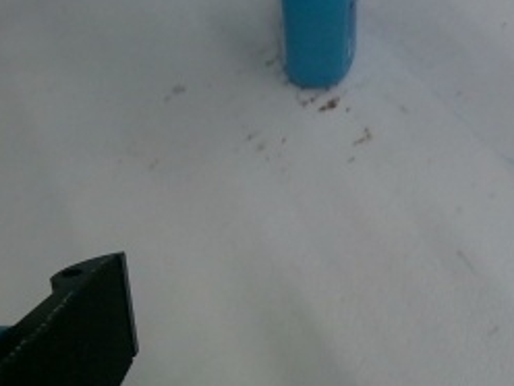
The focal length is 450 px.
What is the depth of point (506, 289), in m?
0.244
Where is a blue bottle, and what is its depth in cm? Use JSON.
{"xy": [320, 13], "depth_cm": 24.3}
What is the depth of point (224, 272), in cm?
25.4
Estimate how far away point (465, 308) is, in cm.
24.1
